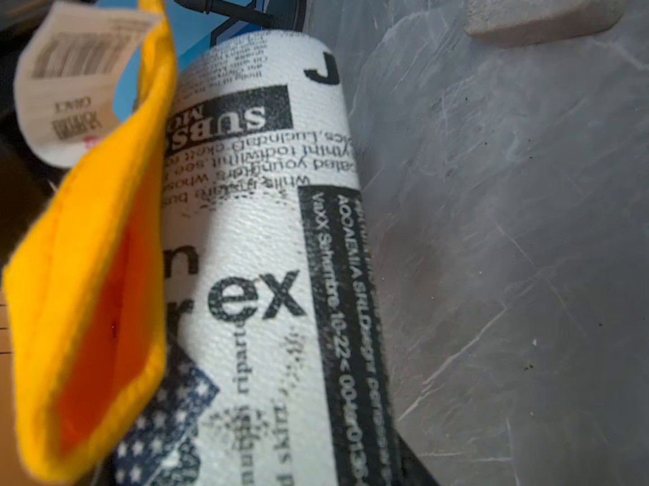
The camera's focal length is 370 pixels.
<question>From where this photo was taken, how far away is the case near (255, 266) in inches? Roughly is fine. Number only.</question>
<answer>3</answer>
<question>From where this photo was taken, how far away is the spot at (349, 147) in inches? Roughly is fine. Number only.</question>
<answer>4</answer>
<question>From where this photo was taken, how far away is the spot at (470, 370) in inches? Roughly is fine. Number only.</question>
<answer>10</answer>
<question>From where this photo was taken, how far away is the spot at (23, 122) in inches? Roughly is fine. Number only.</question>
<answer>3</answer>
